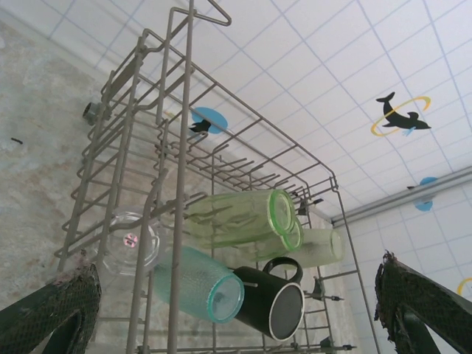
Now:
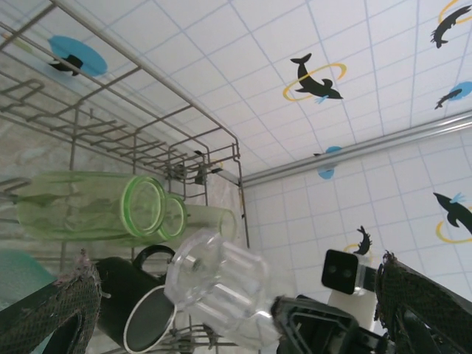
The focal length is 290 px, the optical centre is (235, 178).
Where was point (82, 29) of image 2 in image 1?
[214, 100]
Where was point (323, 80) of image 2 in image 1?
[408, 113]
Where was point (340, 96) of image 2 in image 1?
[428, 126]
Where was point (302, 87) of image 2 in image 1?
[388, 122]
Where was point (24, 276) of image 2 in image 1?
[207, 258]
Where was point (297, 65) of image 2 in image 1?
[382, 103]
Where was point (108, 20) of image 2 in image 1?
[233, 91]
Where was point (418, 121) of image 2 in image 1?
out of view
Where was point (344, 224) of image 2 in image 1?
[455, 256]
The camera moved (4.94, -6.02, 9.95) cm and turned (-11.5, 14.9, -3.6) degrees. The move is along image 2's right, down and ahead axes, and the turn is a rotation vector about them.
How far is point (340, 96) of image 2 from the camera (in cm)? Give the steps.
Same point in image 1: (428, 126)
Lens distortion: small
Corrected for the turn = (428, 126) rotated by (11.5, -14.9, 3.6) degrees = (344, 83)
Shift in y = 83 − 96 = -13 px
Pixels from centre = 83 − 178 = -95 px
Depth = (focal length × move down − pixels from centre × move ahead) ÷ shift = (290 × (-6.02) − (-95) × 9.95) ÷ (-13) = (-1745.8 − (-945.25)) ÷ (-13) = -800.55 ÷ (-13) = 61.6 cm
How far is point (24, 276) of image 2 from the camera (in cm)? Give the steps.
Same point in image 1: (207, 258)
Lens distortion: small
Corrected for the turn = (207, 258) rotated by (11.5, -14.9, 3.6) degrees = (126, 196)
Shift in x = 126 − 24 = 102 px
Pixels from centre = 126 − 235 = -109 px
Depth = (focal length × move right − pixels from centre × move ahead) ÷ shift = (290 × 4.94 − (-109) × 9.95) ÷ 102 = (1432.6 − (-1084.55)) ÷ 102 = 2517.15 ÷ 102 = 24.7 cm
